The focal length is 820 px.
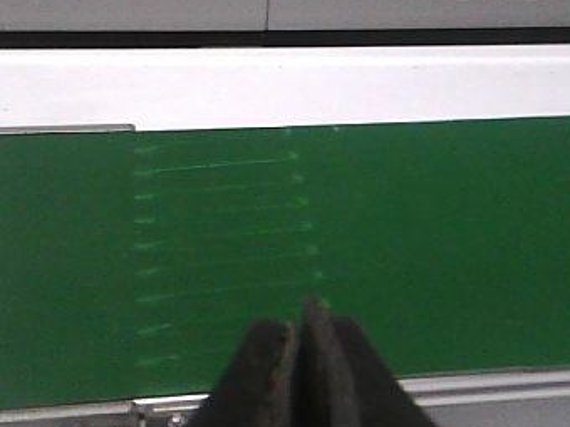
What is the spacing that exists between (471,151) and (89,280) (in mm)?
198

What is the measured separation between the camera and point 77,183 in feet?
1.257

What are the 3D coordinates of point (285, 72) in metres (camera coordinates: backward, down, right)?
(-0.555, -0.096, 0.001)

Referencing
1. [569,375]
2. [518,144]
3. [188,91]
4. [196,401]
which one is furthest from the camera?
[188,91]

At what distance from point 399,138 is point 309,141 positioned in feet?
0.154

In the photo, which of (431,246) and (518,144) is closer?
(431,246)

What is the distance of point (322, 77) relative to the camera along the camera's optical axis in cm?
55.4

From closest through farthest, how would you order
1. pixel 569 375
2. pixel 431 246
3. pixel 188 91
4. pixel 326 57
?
pixel 569 375 < pixel 431 246 < pixel 188 91 < pixel 326 57

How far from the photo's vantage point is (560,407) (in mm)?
398

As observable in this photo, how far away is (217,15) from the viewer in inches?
21.94

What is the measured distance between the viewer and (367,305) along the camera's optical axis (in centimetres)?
34.8

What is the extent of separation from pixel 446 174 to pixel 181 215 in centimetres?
13.1

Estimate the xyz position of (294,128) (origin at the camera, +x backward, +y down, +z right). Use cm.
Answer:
(-41.7, -4.4, 0.5)

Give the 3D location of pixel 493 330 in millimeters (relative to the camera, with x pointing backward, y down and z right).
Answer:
(-344, 49, 87)

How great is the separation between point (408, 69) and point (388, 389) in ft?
1.627

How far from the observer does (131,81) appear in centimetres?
53.8

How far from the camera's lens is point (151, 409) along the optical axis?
31.2 centimetres

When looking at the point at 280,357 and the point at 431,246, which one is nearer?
the point at 280,357

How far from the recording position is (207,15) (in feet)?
1.824

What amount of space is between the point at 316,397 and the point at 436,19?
514 millimetres

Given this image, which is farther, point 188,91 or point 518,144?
point 188,91

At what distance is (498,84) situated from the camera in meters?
0.563

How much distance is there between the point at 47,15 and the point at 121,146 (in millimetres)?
189
